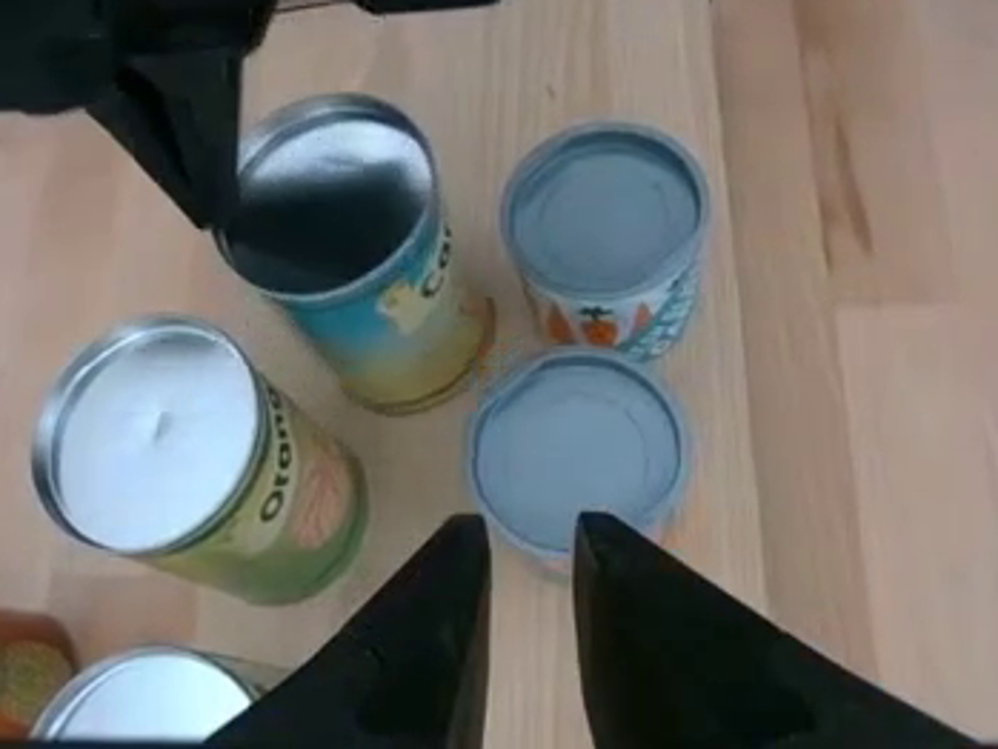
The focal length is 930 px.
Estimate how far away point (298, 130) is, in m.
0.27
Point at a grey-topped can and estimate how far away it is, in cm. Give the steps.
Position in the image: (576, 444)
Edge pixels: (474, 492), (683, 416)
Size in the image = sqrt((683 - 474)^2 + (492 - 416)^2) = 222 px
True size ≈ 6.4 cm
Distance from the camera = focal length * true size / size in the image = 930 * 6.4 / 222 = 26.8 cm
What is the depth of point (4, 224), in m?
0.48
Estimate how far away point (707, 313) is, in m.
0.33
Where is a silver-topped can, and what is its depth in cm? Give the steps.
Position in the image: (607, 201)
Edge pixels: (506, 224), (698, 250)
Size in the image = sqrt((698 - 506)^2 + (250 - 224)^2) = 194 px
True size ≈ 6.1 cm
Distance from the camera = focal length * true size / size in the image = 930 * 6.1 / 194 = 29.2 cm
